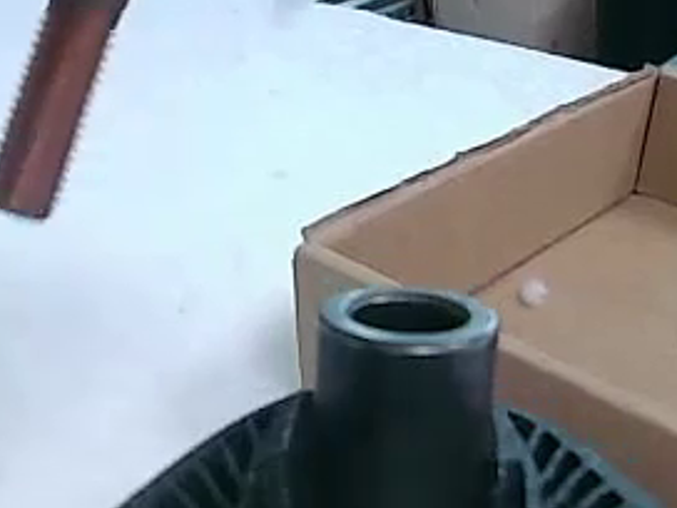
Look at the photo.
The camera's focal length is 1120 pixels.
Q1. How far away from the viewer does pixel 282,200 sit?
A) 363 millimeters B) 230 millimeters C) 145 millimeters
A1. A) 363 millimeters

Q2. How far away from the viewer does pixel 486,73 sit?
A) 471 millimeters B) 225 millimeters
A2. A) 471 millimeters

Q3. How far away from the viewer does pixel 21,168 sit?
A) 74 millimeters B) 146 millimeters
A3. B) 146 millimeters

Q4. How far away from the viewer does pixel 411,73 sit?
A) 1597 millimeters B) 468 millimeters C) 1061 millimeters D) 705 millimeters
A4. B) 468 millimeters

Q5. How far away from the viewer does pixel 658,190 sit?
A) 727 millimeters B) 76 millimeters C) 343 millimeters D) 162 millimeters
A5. C) 343 millimeters

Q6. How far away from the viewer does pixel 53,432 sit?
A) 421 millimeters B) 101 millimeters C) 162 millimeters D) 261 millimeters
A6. D) 261 millimeters

